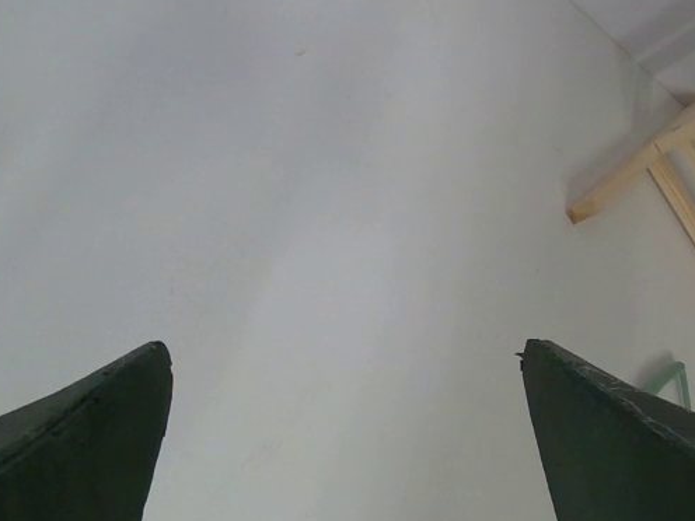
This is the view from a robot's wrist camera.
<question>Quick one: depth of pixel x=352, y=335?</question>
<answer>The camera is 0.316 meters from pixel x=352, y=335.</answer>
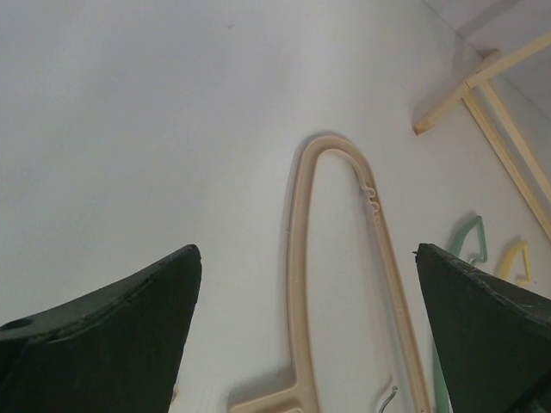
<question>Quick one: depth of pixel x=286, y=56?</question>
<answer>The camera is 0.357 meters from pixel x=286, y=56.</answer>
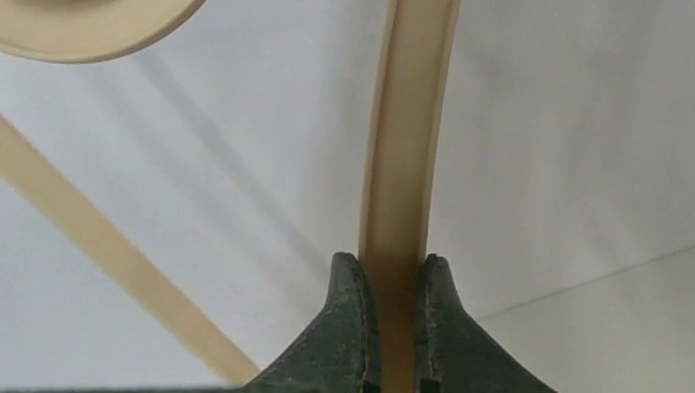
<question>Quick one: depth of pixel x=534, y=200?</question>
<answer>The camera is 0.618 meters from pixel x=534, y=200.</answer>
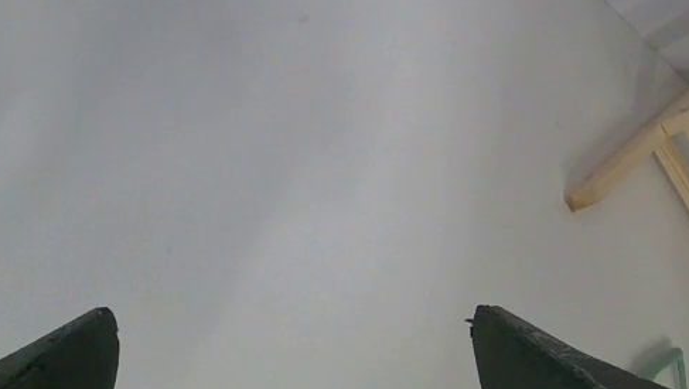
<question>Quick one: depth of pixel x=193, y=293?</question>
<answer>The camera is 0.273 meters from pixel x=193, y=293.</answer>
